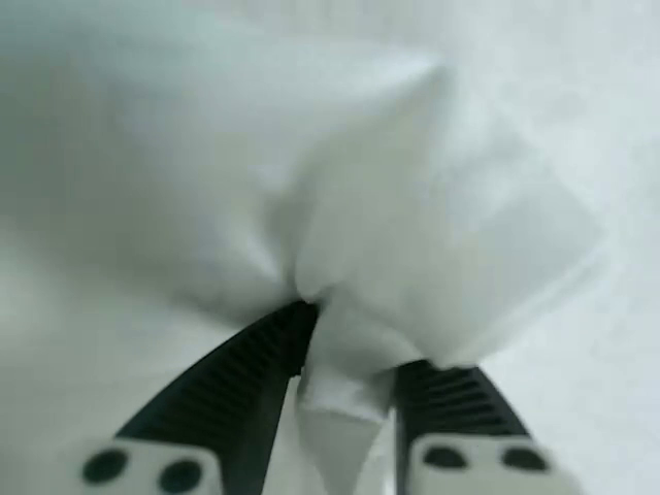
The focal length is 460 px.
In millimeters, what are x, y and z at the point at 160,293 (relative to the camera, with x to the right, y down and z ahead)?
(-44, 11, 113)

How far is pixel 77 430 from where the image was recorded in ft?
0.505

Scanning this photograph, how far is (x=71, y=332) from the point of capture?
0.124 m

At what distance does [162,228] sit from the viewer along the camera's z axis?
10.0 centimetres

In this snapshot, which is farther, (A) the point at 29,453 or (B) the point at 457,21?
(A) the point at 29,453

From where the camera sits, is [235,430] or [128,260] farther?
[128,260]

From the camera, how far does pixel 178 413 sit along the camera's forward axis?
86 millimetres

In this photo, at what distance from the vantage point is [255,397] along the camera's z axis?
92 millimetres

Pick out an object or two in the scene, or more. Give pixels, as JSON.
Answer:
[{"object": "white shirt", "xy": [433, 206]}]

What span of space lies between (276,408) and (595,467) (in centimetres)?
11.8

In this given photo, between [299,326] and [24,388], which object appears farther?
[24,388]

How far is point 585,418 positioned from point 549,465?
2.96 inches

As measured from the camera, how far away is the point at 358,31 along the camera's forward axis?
0.073 m

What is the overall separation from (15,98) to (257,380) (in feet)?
0.222

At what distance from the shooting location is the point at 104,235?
10.2 cm

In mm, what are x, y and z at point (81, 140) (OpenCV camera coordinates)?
(-47, -20, 85)

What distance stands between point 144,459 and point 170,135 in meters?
0.055

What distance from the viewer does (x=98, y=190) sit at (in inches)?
3.66
